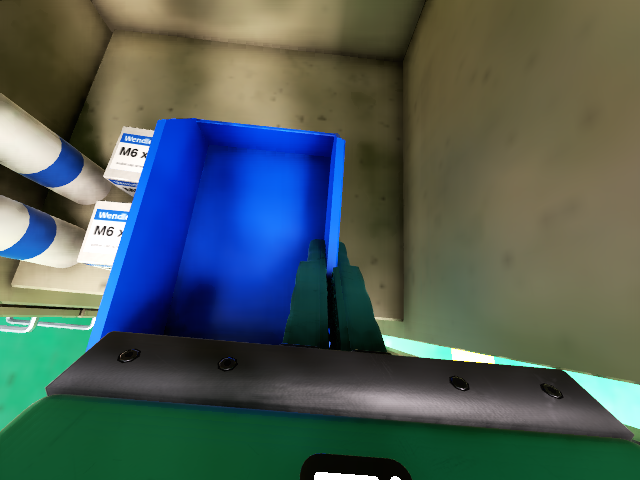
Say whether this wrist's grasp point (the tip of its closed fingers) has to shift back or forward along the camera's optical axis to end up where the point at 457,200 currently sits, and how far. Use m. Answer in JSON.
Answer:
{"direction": "forward", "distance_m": 0.026}

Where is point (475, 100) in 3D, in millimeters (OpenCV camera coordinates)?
(126, -113, 221)

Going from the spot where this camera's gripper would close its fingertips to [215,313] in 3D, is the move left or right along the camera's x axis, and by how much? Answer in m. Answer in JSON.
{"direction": "left", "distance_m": 0.085}

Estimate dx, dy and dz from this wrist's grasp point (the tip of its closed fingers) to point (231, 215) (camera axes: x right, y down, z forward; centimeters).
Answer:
(-8.0, -3.2, 2.5)

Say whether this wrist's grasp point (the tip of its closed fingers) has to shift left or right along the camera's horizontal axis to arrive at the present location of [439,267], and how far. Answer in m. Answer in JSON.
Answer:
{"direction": "right", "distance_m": 0.107}

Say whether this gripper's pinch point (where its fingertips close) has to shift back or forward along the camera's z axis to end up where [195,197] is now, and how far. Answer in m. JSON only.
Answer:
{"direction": "forward", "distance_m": 0.027}

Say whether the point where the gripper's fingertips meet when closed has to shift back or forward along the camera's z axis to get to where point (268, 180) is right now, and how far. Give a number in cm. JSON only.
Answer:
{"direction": "forward", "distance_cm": 3.7}

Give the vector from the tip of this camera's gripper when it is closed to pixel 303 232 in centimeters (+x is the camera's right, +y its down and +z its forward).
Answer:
(-1.9, -1.8, 2.4)

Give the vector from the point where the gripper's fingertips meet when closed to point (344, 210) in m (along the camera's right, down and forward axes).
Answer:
(0.029, -0.051, 0.162)

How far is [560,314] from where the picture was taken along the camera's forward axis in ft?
0.425

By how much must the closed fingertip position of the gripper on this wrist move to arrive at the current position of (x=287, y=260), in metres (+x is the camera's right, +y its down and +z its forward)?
(-0.031, 0.006, 0.017)

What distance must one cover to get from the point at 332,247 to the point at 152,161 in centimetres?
12.5

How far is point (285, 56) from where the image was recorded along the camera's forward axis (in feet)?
1.444

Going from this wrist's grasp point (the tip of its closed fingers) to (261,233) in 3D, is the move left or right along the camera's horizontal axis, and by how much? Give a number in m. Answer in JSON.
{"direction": "left", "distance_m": 0.054}

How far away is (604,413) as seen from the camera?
6.5 cm

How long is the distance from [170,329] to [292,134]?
181 millimetres

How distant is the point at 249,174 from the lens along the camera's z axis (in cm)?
24.5

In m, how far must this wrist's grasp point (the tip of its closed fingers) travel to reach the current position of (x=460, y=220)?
0.117

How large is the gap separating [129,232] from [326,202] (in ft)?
0.479

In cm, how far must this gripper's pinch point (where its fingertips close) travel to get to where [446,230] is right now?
12.0
